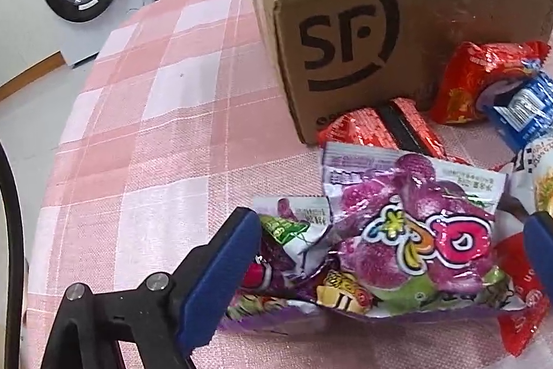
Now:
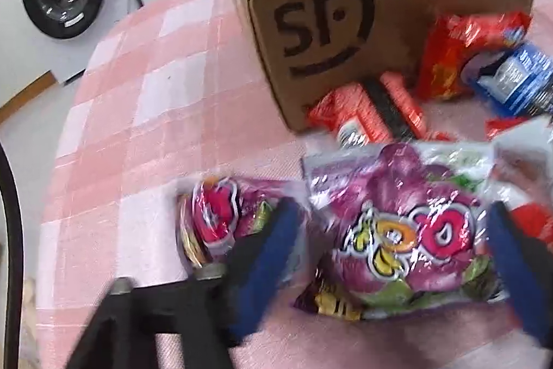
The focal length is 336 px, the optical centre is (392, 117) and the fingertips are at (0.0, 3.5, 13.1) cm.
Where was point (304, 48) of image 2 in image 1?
[325, 63]
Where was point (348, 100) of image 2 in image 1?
[363, 123]
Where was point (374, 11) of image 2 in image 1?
[398, 32]
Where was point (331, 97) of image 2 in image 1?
[346, 120]
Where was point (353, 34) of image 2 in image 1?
[375, 53]
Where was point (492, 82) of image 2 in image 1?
[508, 110]
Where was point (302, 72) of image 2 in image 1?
[321, 86]
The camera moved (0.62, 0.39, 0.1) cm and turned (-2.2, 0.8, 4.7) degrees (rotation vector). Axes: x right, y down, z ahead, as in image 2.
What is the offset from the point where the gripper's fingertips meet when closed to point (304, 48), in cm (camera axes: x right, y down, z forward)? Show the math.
Same point in image 1: (325, 63)
Lens distortion: too large to triangulate
Estimated depth ~ 16.9 cm
Right of the camera ~ -4.6 cm
Down from the camera ~ -3.6 cm
Offset = (right, down, depth) - fingertips = (-4.6, -3.6, 16.9) - (0.0, 3.5, 13.1) = (-4.6, -7.1, 3.8) cm
Between the fingers? no
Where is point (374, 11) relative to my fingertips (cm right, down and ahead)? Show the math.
Same point in image 1: (398, 32)
Lens distortion: small
With the camera's turn undone = (398, 32) rotated by (2.2, -0.8, -4.7) degrees = (386, 18)
Parallax in x = 386 - 374 = 12 px
Pixels from centre = 386 - 392 = -6 px
Depth = (focal length * move right - pixels from centre * move ahead) / parallax = (336 * 0.62 - (-6) * 0.1) / 12 = (208.32 - (-0.6)) / 12 = 208.92 / 12 = 17.4 cm
Right of the camera ~ -1.0 cm
Down from the camera ~ -5.7 cm
Offset = (right, down, depth) - fingertips = (-1.0, -5.7, 17.4) - (0.0, 3.5, 13.1) = (-1.0, -9.2, 4.3) cm
Between the fingers? no
